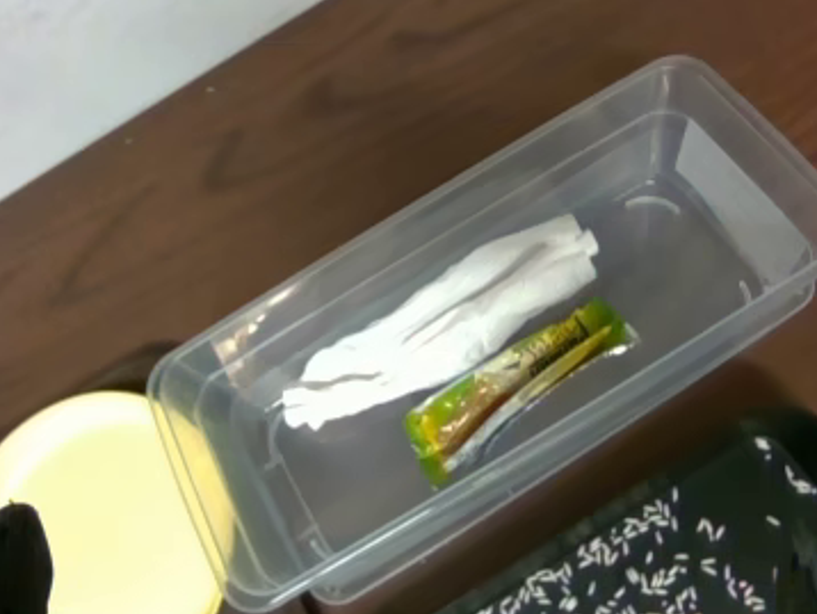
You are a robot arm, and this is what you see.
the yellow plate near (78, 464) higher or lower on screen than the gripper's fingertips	higher
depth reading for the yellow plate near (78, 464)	468 millimeters
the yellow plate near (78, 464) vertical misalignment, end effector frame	down 217 millimeters
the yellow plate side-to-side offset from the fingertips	left 209 millimeters
